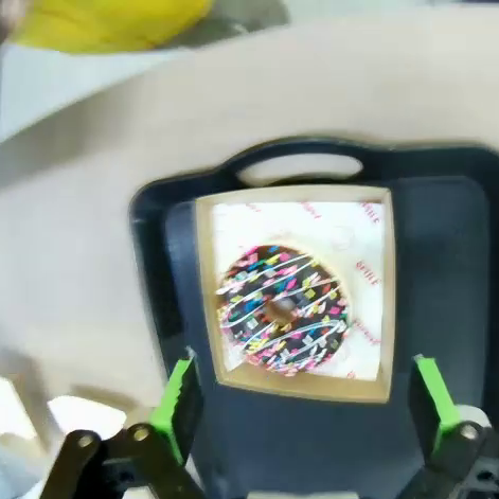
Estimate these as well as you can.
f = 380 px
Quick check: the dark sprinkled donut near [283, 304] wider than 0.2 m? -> no
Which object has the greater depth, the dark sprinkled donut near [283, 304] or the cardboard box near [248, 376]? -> cardboard box
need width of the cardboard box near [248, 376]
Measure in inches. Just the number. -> 5.3
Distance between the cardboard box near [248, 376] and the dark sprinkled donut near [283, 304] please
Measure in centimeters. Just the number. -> 8.1
